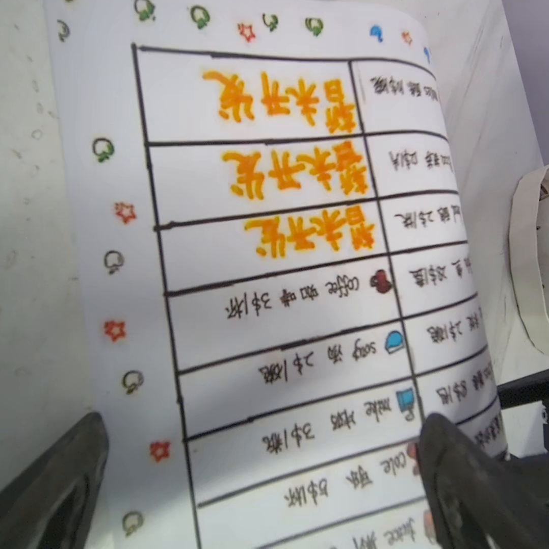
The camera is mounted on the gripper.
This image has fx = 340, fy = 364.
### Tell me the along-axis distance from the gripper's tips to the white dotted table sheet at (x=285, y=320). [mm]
38 millimetres.

